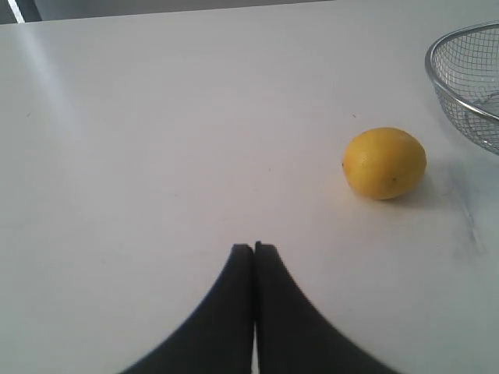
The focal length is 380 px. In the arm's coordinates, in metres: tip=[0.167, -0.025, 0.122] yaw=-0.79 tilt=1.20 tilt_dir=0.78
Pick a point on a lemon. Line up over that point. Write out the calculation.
Lemon: pixel (385, 163)
Going straight down, the gripper lands: below the image
Error right in the image ≈ 0.096 m
Error up in the image ≈ 0.139 m
Image right, in the arm's axes = (cos(yaw), sin(yaw)) = (cos(-0.79), sin(-0.79)) = (0.704, -0.710)
Image up, in the arm's axes = (-sin(yaw), cos(yaw)) = (0.710, 0.704)
Move = error right * image right + error up * image up = 0.096 * (0.704, -0.710) + 0.139 * (0.710, 0.704) = (0.166, 0.030) m
Target = tip + move = (0.167, -0.025) + (0.166, 0.030) = (0.333, 0.005) m
Distance to move = sqrt(0.166^2 + 0.030^2) = 0.169 m
Lined up already (within 0.02 m)? 0.169 >= 0.02, so no
